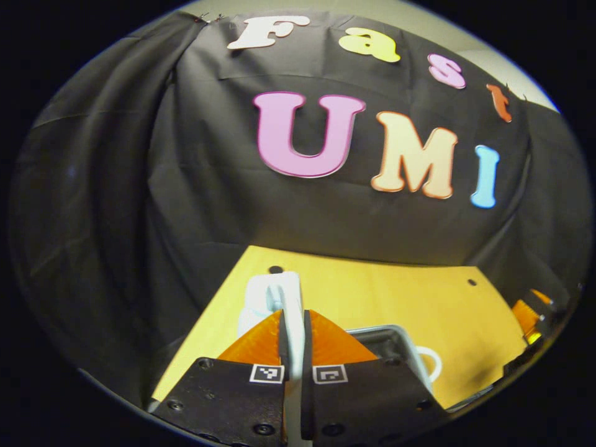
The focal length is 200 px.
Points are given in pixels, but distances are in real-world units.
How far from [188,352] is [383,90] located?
3.187 ft

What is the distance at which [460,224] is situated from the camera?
2.033ft

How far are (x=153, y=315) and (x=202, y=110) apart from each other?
946mm

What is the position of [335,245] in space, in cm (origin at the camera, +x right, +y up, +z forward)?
(14.0, -9.3, 72.8)

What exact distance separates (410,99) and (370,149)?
0.266m

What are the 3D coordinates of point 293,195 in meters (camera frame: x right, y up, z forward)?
(-0.015, 0.102, 0.637)

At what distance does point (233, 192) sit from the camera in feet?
2.112

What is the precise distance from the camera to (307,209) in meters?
0.657

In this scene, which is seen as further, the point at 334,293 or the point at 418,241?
the point at 418,241

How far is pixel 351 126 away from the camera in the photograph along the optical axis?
1.665ft

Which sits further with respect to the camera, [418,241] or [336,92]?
[418,241]

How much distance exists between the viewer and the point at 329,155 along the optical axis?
558 millimetres

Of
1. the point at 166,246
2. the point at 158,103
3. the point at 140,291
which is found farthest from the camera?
the point at 166,246

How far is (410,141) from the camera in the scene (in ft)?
1.686

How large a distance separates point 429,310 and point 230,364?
0.666 m

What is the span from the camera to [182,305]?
0.799m

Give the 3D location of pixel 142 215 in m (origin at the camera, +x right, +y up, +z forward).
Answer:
(-0.574, 0.036, 0.570)

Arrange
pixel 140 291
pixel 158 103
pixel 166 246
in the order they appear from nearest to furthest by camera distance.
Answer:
pixel 158 103 < pixel 140 291 < pixel 166 246

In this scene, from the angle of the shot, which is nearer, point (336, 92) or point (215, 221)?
point (336, 92)

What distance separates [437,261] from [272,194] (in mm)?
779

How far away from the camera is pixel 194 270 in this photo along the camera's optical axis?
813mm

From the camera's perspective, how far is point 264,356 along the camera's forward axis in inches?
2.93

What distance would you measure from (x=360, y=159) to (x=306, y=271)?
17.93 inches
